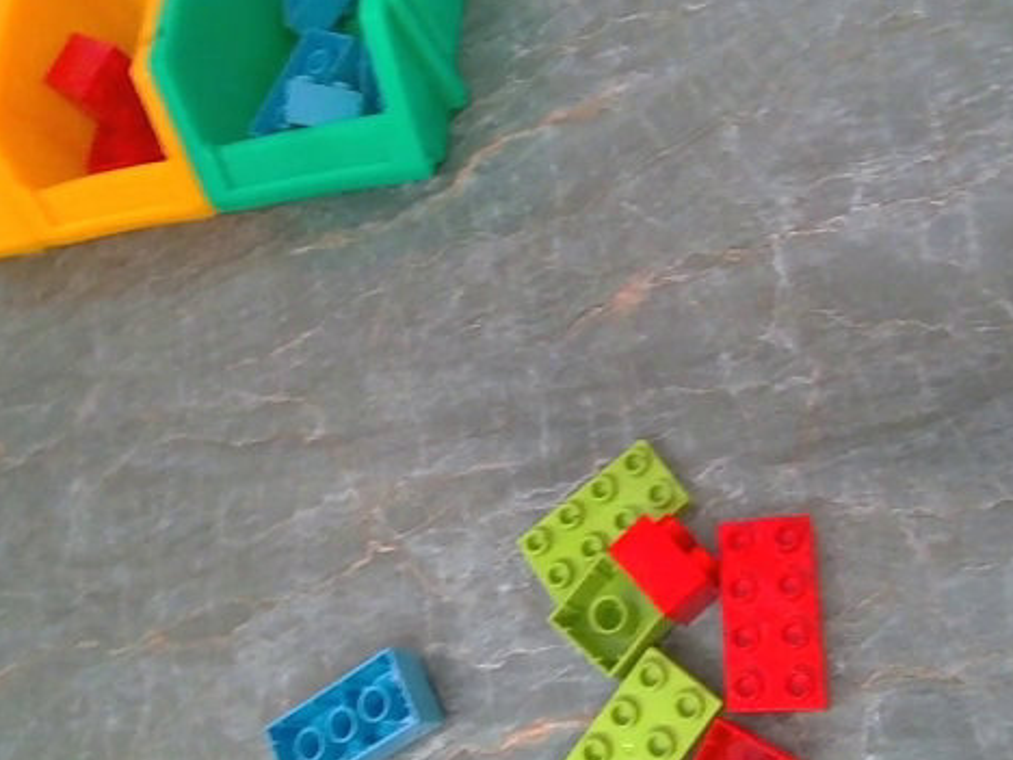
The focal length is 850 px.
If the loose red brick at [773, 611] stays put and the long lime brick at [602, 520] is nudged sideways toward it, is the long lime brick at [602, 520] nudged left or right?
Right.
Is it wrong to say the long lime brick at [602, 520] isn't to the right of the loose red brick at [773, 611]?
No.
